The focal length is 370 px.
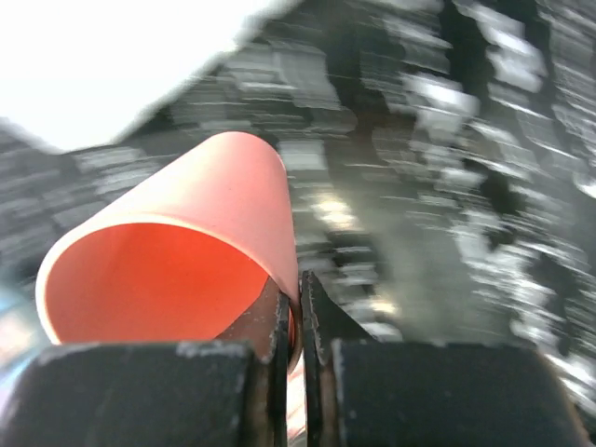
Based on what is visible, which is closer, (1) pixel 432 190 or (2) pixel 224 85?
(1) pixel 432 190

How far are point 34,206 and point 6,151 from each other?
0.076m

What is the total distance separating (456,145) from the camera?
0.277 m

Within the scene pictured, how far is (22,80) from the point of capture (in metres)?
0.318

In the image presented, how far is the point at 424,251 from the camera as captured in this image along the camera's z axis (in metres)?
0.315

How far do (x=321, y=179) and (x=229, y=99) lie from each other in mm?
112

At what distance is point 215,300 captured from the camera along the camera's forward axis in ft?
0.573

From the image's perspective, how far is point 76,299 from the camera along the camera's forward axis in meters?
0.127

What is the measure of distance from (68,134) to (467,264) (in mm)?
402

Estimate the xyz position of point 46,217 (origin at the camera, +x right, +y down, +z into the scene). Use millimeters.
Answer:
(-345, -14, 487)

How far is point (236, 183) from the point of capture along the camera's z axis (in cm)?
13.6

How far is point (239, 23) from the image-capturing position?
30.4 cm

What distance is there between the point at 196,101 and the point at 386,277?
243mm

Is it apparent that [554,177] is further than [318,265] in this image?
No

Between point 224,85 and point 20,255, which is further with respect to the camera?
point 20,255

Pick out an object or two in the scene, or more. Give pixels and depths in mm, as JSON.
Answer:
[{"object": "cup", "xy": [178, 252], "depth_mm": 180}]

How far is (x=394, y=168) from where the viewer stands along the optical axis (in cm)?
30.0

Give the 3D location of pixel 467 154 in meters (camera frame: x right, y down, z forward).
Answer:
(0.126, -0.056, 0.277)
